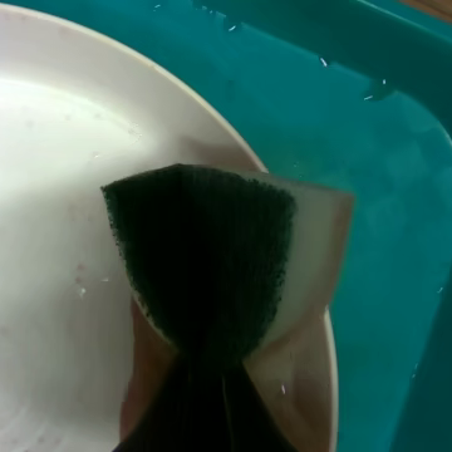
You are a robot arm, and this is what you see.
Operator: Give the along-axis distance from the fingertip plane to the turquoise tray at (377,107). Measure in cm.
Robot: Around 5.5cm forward.
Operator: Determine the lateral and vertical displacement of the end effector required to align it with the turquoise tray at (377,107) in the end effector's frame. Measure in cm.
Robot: Approximately 5.2cm to the right and 5.2cm up.
